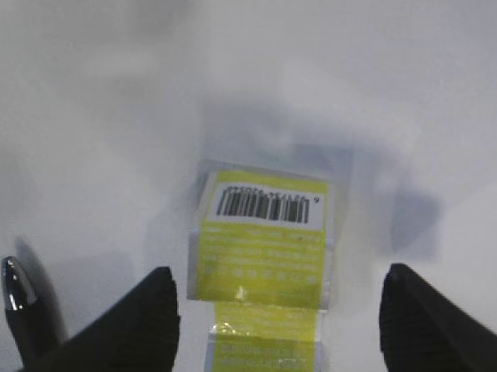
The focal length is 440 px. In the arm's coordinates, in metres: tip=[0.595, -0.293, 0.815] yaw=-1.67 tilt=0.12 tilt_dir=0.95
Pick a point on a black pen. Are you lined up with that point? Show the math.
Black pen: pixel (28, 318)
Where the gripper would land: (276, 278)
Error right in the picture ≈ -0.082 m
Error up in the picture ≈ -0.025 m
Picture right, in the arm's axes = (cos(yaw), sin(yaw)) = (cos(-1.67), sin(-1.67)) = (-0.099, -0.995)
Picture up, in the arm's axes = (-sin(yaw), cos(yaw)) = (0.995, -0.099)
Move = error right * picture right + error up * picture up = -0.082 * (-0.099, -0.995) + (-0.025) * (0.995, -0.099) = (-0.017, 0.084) m
Goal = tip + move = (0.595, -0.293) + (-0.017, 0.084) = (0.578, -0.209) m
Length of the move = sqrt((-0.017)^2 + 0.084^2) = 0.086 m
Lined up (within 0.02 m)? 0.086 >= 0.02, so no
